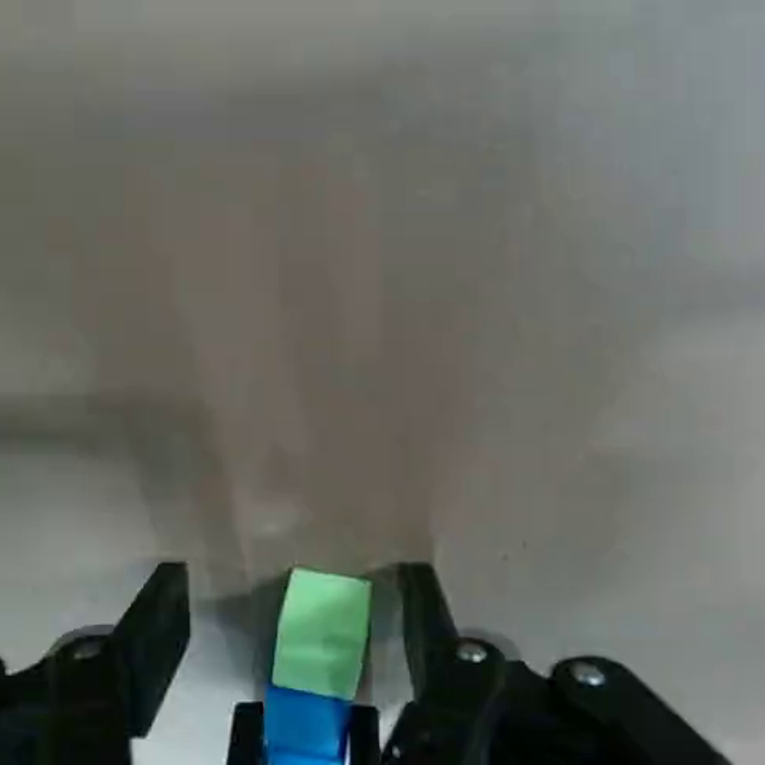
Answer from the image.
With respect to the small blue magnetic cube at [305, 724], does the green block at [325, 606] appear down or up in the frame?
Up
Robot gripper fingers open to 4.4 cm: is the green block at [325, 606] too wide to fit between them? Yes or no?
No
